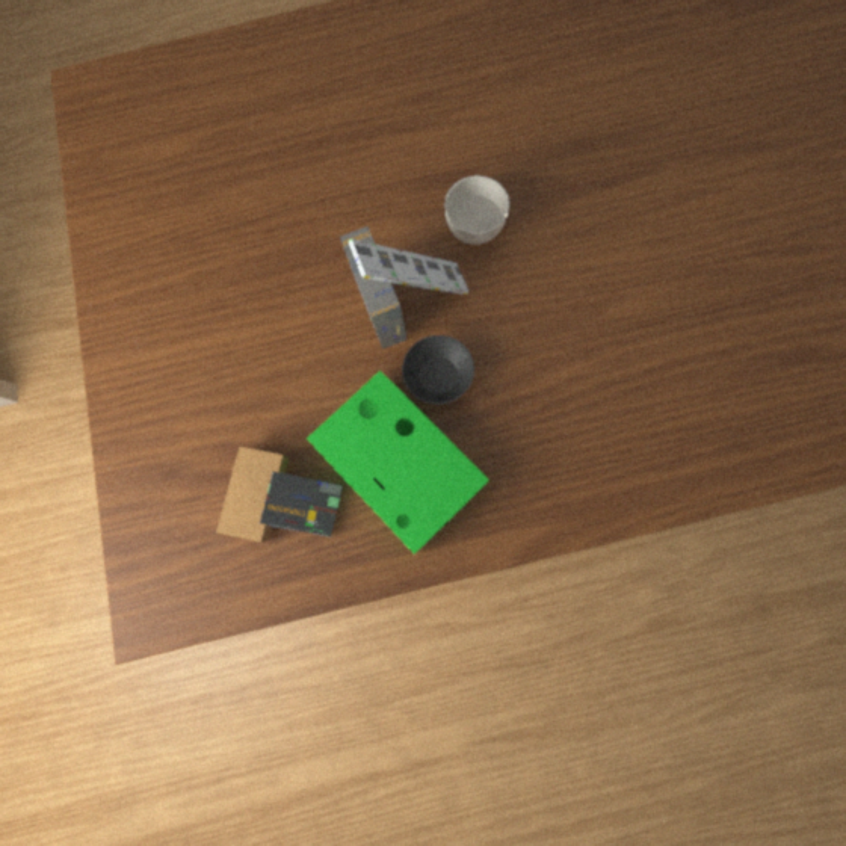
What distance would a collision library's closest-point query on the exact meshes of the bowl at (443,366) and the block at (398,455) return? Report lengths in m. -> Approx. 0.01 metres.
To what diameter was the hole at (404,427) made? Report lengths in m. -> Approx. 0.03 metres.
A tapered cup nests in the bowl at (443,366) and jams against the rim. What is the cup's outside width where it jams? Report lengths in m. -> Approx. 0.10 metres.
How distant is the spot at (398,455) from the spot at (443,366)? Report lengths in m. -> Approx. 0.16 metres.
